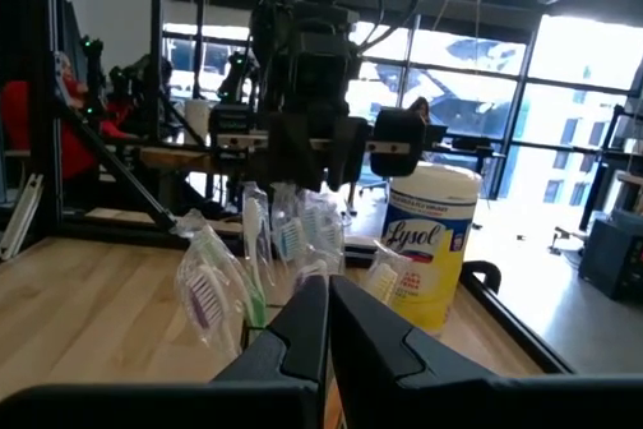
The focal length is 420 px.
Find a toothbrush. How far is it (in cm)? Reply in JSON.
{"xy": [208, 304], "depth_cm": 19.4}
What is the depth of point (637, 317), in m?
2.534
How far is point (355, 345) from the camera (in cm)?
8.2
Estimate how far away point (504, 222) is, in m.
3.995
